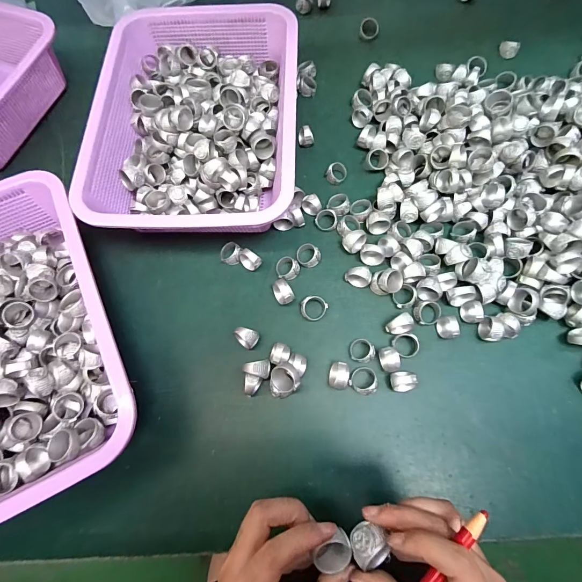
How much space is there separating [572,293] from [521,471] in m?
0.180

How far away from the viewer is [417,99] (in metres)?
0.424

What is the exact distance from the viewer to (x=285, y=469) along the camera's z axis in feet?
1.065

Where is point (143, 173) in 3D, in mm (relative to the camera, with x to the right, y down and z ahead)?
(-168, -134, 394)

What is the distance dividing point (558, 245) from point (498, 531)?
0.900ft

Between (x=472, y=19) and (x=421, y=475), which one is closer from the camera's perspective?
(x=421, y=475)

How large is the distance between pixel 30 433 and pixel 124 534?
0.415ft

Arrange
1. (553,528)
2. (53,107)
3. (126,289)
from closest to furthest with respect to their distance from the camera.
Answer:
1. (553,528)
2. (126,289)
3. (53,107)

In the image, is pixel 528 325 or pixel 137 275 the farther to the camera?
pixel 137 275

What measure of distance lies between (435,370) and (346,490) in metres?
0.145

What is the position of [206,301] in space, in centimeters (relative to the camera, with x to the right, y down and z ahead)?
(-9.4, 1.2, 38.2)

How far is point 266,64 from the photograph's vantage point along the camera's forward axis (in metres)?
0.453

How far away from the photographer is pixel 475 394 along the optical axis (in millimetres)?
343

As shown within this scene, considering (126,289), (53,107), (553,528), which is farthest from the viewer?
(53,107)

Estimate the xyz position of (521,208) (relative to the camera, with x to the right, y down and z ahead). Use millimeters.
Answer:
(245, -88, 367)

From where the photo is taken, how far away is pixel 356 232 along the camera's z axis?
0.379 m

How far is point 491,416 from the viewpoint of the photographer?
335 millimetres

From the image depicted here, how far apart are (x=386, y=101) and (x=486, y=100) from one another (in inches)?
4.47

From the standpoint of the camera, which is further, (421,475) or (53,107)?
(53,107)

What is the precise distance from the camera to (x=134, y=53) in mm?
433

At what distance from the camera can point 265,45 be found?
0.446 m

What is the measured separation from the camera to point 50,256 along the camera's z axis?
1.211 ft

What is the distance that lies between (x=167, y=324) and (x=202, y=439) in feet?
0.408
